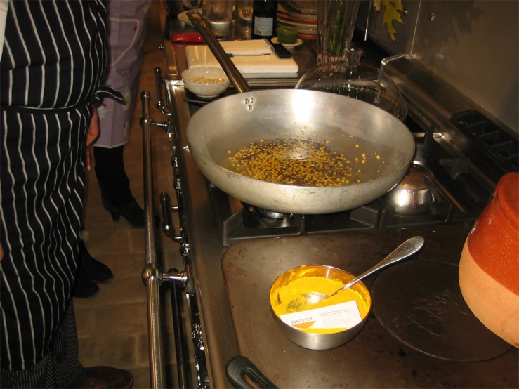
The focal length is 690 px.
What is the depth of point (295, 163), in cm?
116.1
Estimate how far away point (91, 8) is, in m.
1.21
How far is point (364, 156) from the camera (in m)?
1.18
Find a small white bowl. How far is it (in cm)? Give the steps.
Position in the image: (205, 85)
Edges: (182, 78), (229, 84)
Apparent size = √((229 - 182)² + (84 - 78)²) = 47 px
Real size ≈ 9.9 cm
Distance = focal length × real size / apparent size = 690 × 9.9 / 47 = 145.3 cm
